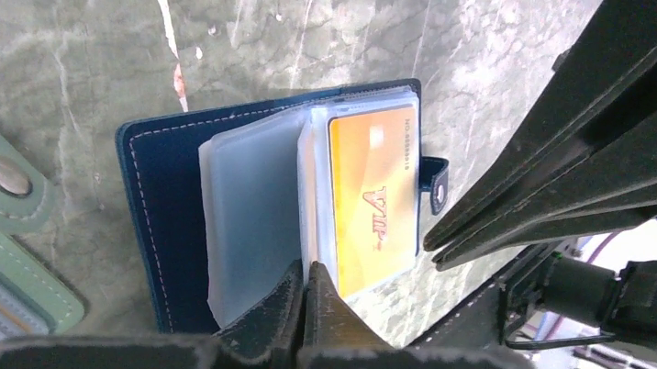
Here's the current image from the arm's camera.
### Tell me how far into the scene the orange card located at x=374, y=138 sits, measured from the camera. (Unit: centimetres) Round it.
18

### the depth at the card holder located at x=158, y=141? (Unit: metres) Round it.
0.12

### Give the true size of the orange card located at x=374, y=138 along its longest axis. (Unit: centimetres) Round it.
8

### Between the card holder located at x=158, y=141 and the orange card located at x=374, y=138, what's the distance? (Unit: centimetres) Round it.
9

